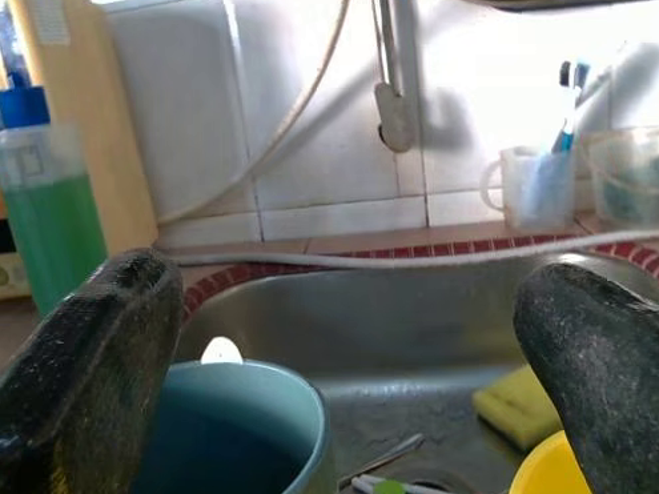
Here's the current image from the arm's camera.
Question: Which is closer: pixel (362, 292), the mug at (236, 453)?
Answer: From the camera's viewpoint, the closer of pixel (362, 292) and the mug at (236, 453) is the mug at (236, 453).

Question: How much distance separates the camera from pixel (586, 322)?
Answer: From the viewpoint of this photo, pixel (586, 322) is 0.082m away.

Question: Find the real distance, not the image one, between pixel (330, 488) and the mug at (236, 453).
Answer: Measured in 3D, the distance from pixel (330, 488) to the mug at (236, 453) is 0.055m.

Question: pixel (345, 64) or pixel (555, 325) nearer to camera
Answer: Measured from the camera, the closer of pixel (345, 64) and pixel (555, 325) is pixel (555, 325).

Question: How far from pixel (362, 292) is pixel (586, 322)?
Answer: Taking depth into account, pixel (586, 322) and pixel (362, 292) are 0.464m apart.

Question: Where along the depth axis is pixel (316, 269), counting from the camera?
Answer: The photo places pixel (316, 269) at a depth of 0.549m.

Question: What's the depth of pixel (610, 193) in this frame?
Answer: The camera is separated from pixel (610, 193) by 0.487m.

